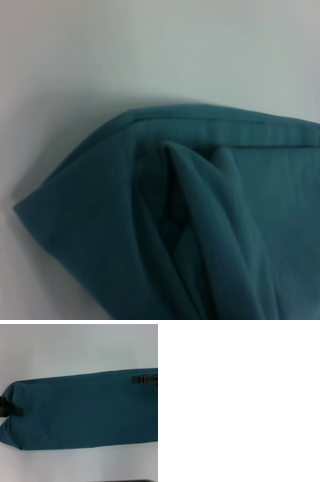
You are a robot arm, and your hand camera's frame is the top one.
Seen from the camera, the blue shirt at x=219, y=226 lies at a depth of 233mm.
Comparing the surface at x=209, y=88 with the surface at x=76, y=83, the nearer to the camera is the surface at x=76, y=83.
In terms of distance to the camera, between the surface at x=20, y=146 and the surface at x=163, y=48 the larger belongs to the surface at x=163, y=48.
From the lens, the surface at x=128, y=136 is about 226mm away.
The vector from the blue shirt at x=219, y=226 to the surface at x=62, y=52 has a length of 127mm.
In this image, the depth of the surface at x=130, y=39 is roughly 243mm.
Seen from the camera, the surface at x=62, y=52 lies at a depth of 203mm.
